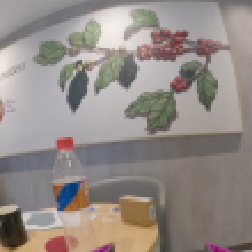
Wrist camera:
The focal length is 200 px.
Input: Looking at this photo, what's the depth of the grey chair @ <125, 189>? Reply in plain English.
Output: The grey chair @ <125, 189> is at a depth of 135.1 cm.
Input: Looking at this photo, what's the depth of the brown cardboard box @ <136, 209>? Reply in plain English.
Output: The brown cardboard box @ <136, 209> is at a depth of 51.9 cm.
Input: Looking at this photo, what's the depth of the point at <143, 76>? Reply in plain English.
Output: The point at <143, 76> is at a depth of 147.8 cm.
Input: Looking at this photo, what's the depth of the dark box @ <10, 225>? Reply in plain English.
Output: The dark box @ <10, 225> is at a depth of 40.4 cm.
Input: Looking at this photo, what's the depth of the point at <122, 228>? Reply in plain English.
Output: The point at <122, 228> is at a depth of 50.1 cm.
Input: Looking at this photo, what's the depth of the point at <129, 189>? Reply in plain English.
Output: The point at <129, 189> is at a depth of 133.8 cm.
